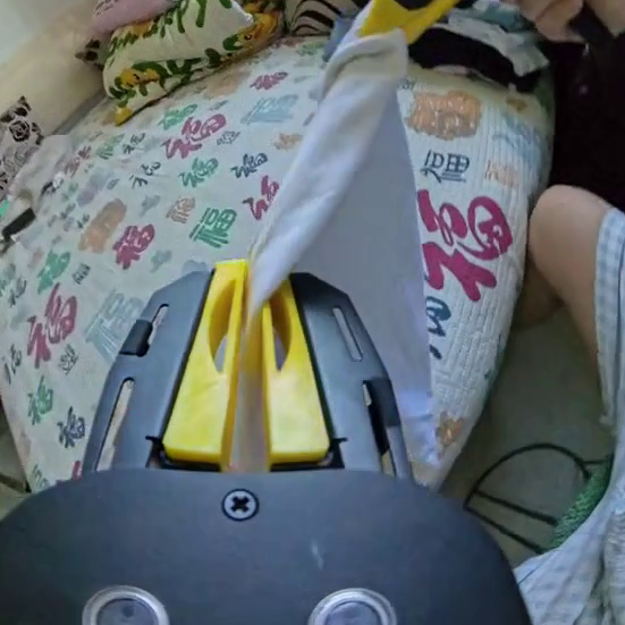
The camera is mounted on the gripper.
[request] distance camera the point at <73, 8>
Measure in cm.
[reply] 97.8
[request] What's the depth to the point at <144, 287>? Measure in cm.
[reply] 61.0
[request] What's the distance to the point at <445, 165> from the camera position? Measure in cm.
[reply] 55.1
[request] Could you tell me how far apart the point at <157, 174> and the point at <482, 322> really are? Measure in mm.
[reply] 874
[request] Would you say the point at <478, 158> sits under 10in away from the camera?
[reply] No.
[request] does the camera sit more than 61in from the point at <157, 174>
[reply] No.
